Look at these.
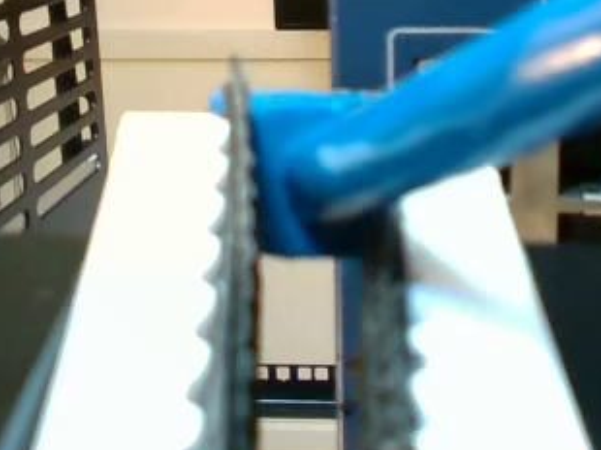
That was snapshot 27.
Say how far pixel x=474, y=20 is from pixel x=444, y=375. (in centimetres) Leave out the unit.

5.6

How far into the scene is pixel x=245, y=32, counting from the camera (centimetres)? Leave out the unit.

265.3

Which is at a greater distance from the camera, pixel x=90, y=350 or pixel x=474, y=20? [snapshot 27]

pixel x=474, y=20

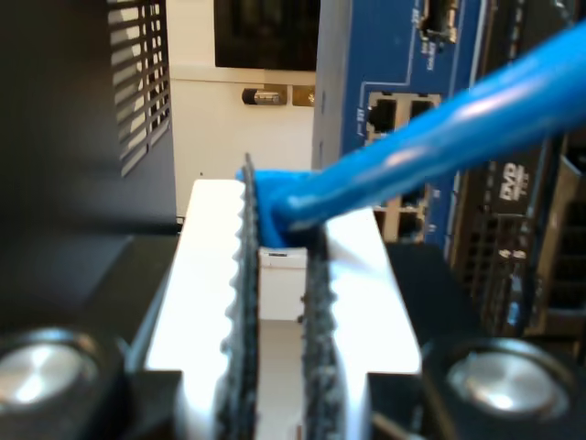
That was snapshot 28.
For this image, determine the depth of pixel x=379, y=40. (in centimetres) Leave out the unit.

19.5

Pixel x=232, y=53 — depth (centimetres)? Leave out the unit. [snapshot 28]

252.2

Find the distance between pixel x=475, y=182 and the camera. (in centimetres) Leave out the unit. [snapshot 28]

21.4

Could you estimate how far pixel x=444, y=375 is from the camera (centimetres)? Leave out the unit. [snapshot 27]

7.9

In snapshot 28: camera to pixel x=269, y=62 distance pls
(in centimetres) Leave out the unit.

251.6

